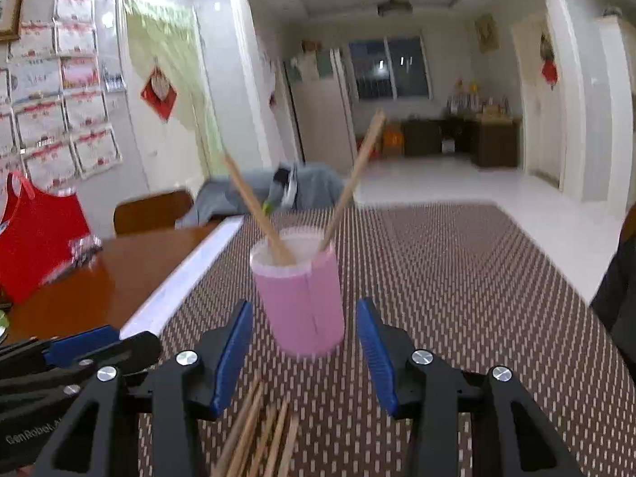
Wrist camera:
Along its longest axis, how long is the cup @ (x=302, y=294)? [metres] about 0.143 m
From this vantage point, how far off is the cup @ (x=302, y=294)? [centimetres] about 25.2 cm
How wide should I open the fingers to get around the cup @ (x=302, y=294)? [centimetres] about 7.8 cm
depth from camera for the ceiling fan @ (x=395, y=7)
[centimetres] about 258.9 cm
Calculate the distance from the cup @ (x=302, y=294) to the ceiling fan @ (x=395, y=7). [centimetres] about 396.1 cm
